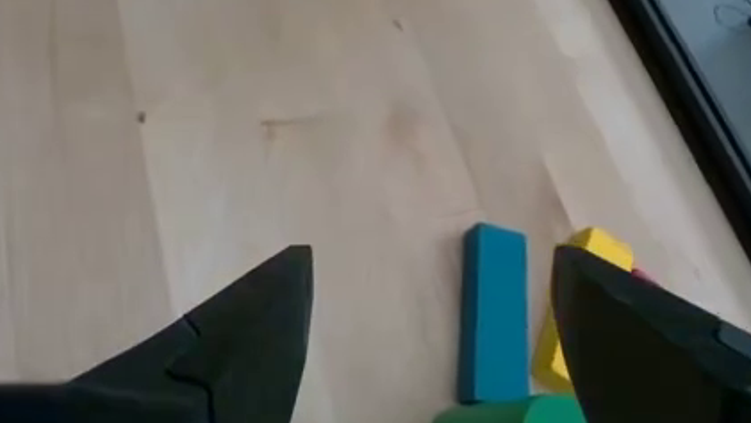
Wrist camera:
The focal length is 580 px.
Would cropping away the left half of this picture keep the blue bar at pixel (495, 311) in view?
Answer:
yes
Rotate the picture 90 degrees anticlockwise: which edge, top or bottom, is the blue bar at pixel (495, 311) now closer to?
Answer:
top
